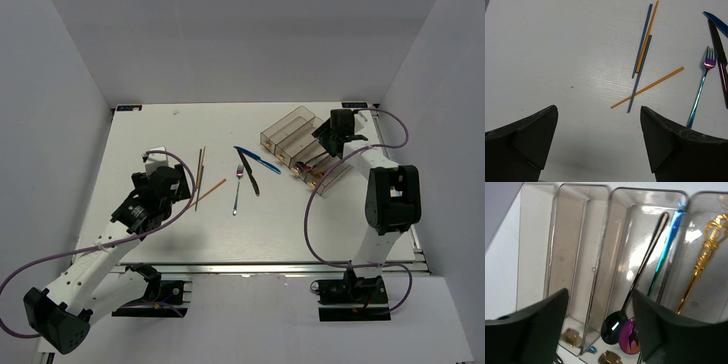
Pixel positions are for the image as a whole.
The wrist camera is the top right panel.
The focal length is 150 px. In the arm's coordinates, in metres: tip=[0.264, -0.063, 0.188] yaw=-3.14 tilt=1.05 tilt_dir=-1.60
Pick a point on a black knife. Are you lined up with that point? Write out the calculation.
Black knife: at (721, 68)
Going straight down, the gripper lands at: (598, 113)
Offset right in the picture ≈ 0.280 m
Offset up in the picture ≈ 0.101 m
Picture right, in the arm's axes = (cos(yaw), sin(yaw)) = (cos(-3.14), sin(-3.14)) = (-1.000, -0.002)
Picture up, in the arm's axes = (-sin(yaw), cos(yaw)) = (0.002, -1.000)
Move = offset right * picture right + offset up * picture up = 0.280 * (-1.000, -0.002) + 0.101 * (0.002, -1.000) = (-0.280, -0.102) m
Target = tip + move = (0.264, -0.063) + (-0.280, -0.102) = (-0.016, -0.165) m
Length of the move = sqrt((-0.280)^2 + (-0.102)^2) = 0.298 m
Lined up (within 0.02 m)? 0.298 >= 0.02, so no
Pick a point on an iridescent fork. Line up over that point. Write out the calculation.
Iridescent fork: at (701, 87)
Going straight down, the gripper lands at: (598, 113)
Offset right in the picture ≈ 0.231 m
Offset up in the picture ≈ 0.057 m
Picture right, in the arm's axes = (cos(yaw), sin(yaw)) = (cos(-3.14), sin(-3.14)) = (-1.000, -0.002)
Picture up, in the arm's axes = (-sin(yaw), cos(yaw)) = (0.002, -1.000)
Move = offset right * picture right + offset up * picture up = 0.231 * (-1.000, -0.002) + 0.057 * (0.002, -1.000) = (-0.231, -0.057) m
Target = tip + move = (0.264, -0.063) + (-0.231, -0.057) = (0.033, -0.120) m
Length of the move = sqrt((-0.231)^2 + (-0.057)^2) = 0.238 m
Already lined up (within 0.02 m)? 0.238 >= 0.02, so no
